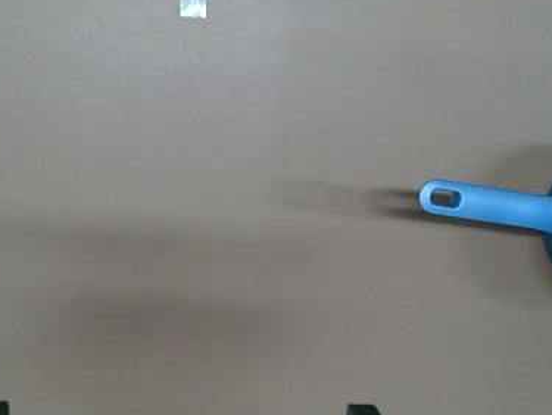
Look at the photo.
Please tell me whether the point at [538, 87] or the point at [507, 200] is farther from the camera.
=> the point at [538, 87]
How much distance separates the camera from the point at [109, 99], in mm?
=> ~535 mm
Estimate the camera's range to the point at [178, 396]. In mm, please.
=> ~597 mm
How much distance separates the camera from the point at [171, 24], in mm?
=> ~534 mm
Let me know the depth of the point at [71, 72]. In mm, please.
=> ~525 mm
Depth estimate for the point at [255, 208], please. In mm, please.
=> ~577 mm
